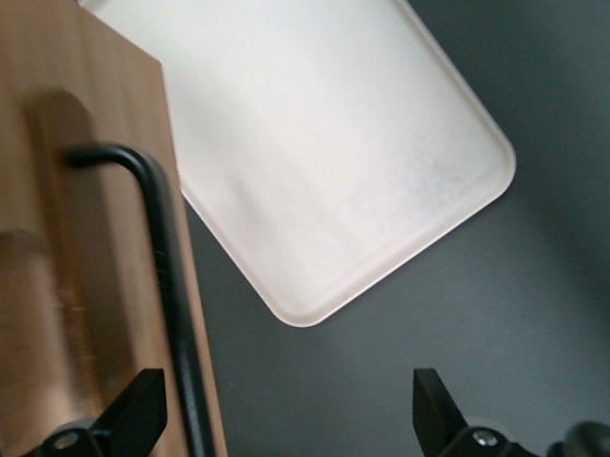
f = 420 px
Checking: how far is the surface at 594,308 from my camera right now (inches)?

15.4

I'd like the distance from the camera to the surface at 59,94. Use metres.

0.161

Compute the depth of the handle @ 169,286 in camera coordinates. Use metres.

0.158

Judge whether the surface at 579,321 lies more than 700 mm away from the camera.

Nope.

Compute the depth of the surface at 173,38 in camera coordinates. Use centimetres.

40.5

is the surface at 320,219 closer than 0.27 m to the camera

Nope.

